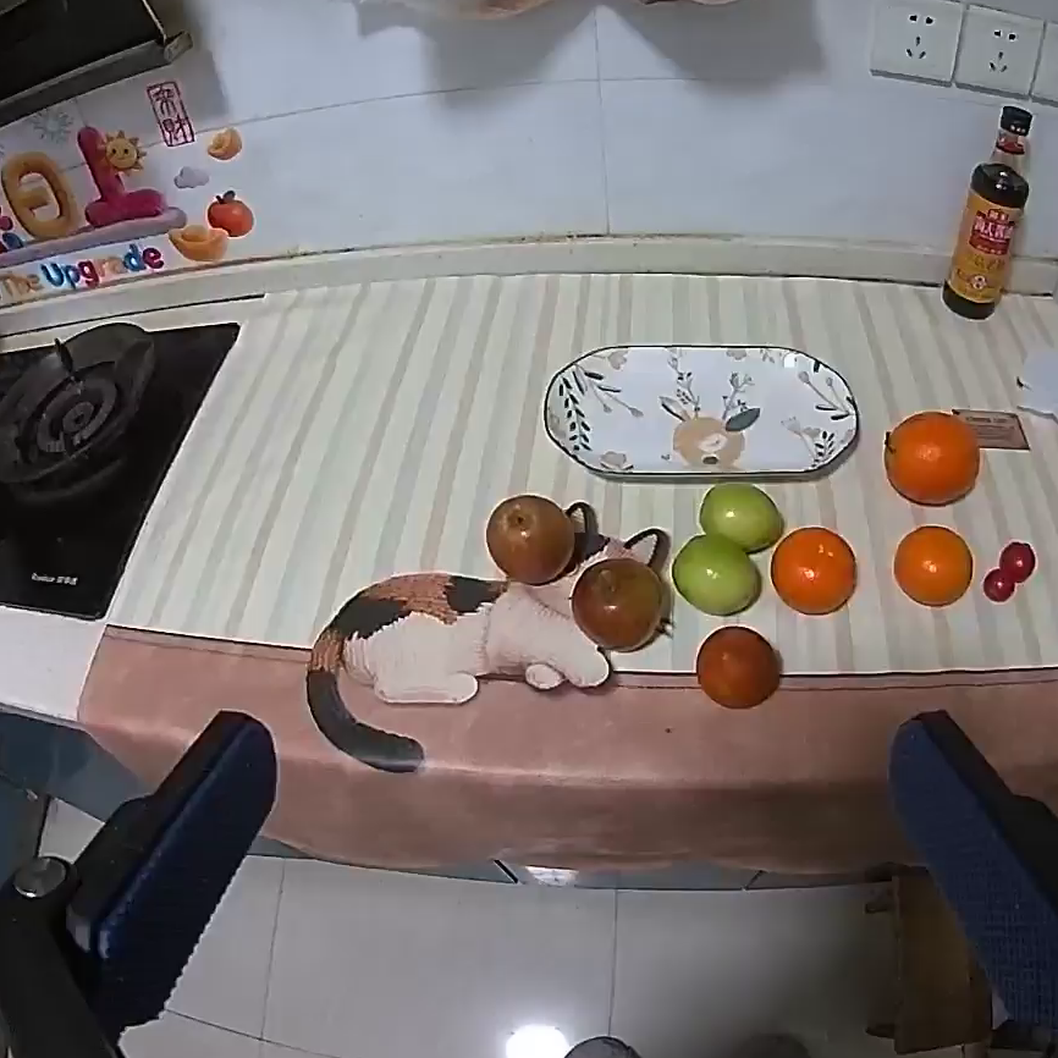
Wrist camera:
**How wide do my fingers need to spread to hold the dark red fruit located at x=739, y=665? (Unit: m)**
0.058

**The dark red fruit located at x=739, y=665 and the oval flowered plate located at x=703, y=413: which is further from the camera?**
oval flowered plate

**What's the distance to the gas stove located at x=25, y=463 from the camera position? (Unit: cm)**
66.9

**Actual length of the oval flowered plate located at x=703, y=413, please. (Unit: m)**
0.282

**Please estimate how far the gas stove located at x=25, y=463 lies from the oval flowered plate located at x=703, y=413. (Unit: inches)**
28.6

